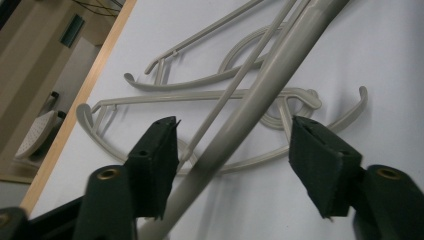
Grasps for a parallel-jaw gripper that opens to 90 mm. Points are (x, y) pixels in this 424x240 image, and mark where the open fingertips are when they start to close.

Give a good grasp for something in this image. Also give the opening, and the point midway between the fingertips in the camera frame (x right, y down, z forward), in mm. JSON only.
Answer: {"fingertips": [[336, 103], [372, 121]], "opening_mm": 31, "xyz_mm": [122, -7, 186]}

